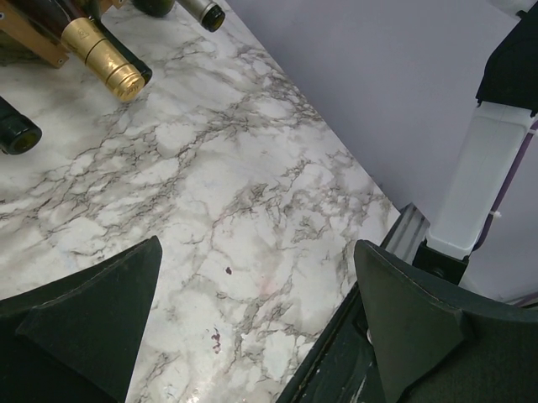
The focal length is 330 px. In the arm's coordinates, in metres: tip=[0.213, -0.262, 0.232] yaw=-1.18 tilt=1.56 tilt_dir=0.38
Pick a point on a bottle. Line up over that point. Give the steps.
Bottle: at (60, 17)
Going straight down, the gripper lands at: (127, 356)
Offset right in the picture: about -0.143 m
Offset up in the picture: about 0.194 m
Picture right, in the arm's axes = (cos(yaw), sin(yaw)) = (cos(-1.18), sin(-1.18)) = (0.381, -0.925)
Picture up, in the arm's axes = (-sin(yaw), cos(yaw)) = (0.925, 0.381)
Move = offset right * picture right + offset up * picture up = -0.143 * (0.381, -0.925) + 0.194 * (0.925, 0.381) = (0.125, 0.206) m
New position = tip + move = (0.213, -0.262) + (0.125, 0.206) = (0.338, -0.056) m
Distance to move = sqrt(0.125^2 + 0.206^2) = 0.241 m
Lined up already (within 0.02 m)? 0.241 >= 0.02, so no
